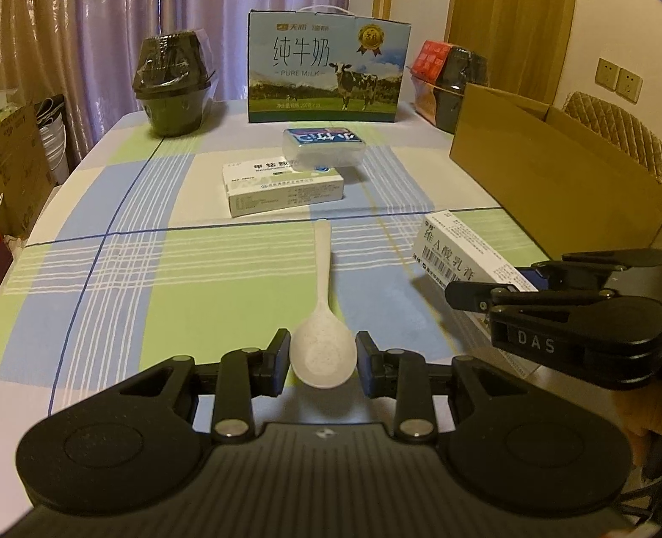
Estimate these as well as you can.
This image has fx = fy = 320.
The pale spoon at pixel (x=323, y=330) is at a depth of 16.2 centimetres.
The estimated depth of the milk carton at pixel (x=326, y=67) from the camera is 44.8 centimetres.
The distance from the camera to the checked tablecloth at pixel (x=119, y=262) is 24.2 centimetres.
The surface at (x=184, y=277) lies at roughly 24.0 centimetres from the camera.
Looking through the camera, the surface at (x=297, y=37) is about 39.8 centimetres away.
